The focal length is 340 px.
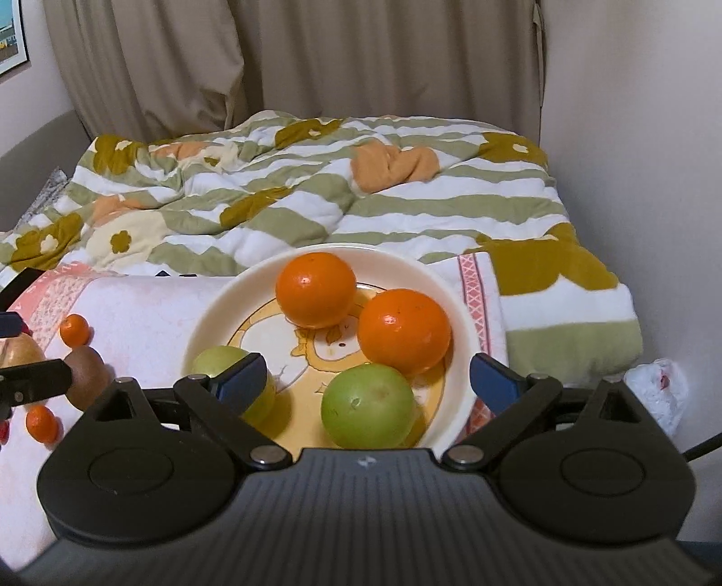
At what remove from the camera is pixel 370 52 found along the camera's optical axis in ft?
3.423

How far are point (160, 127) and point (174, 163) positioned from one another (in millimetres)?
489

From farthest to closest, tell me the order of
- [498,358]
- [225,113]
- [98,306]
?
[225,113] → [98,306] → [498,358]

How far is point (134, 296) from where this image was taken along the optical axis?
306mm

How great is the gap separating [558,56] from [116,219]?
1.382m

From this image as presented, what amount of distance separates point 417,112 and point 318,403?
1.269m

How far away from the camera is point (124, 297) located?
0.307 m

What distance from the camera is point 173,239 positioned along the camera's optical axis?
2.278 feet

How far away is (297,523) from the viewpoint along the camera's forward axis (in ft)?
0.132

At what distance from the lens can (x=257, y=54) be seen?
3.412ft

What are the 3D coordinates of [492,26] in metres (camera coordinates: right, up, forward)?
(0.454, 0.915, 0.891)

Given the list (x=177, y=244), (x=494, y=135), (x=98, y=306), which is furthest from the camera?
(x=494, y=135)

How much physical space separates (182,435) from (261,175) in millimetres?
892

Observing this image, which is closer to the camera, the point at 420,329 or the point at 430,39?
the point at 420,329

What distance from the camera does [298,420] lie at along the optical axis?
201 millimetres

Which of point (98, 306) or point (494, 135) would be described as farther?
point (494, 135)

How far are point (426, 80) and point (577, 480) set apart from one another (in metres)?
1.342

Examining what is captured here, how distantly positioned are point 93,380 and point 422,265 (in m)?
0.285

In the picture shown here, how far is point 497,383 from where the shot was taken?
0.356 ft

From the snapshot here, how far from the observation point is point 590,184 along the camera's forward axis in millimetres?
732

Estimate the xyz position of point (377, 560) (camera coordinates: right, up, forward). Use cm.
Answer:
(0.2, -3.8, 3.4)

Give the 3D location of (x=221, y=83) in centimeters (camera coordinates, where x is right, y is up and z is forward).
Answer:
(-54.3, 74.3, 102.9)

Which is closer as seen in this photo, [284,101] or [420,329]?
[420,329]
